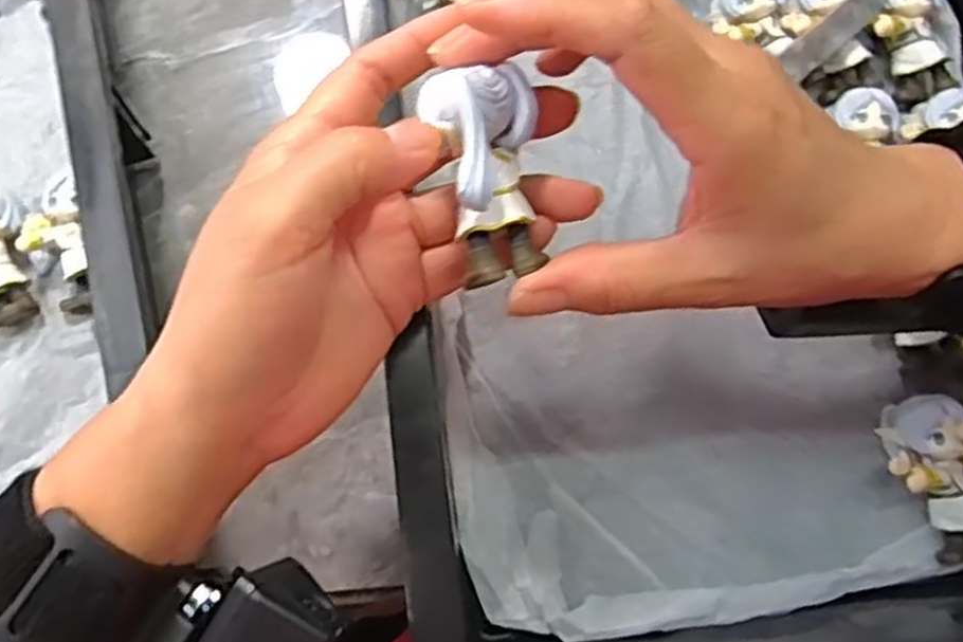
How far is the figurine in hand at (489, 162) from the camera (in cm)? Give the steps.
Endpoints: (467, 67), (520, 277)
Real span ≈ 6.0 cm
Apparent span = √((520 - 467)² + (277 - 67)²) = 217 px
Focal length ≈ 820 px
Distance from the camera = focal length × real span / apparent span = 820 × 6.0 / 217 = 22.7 cm
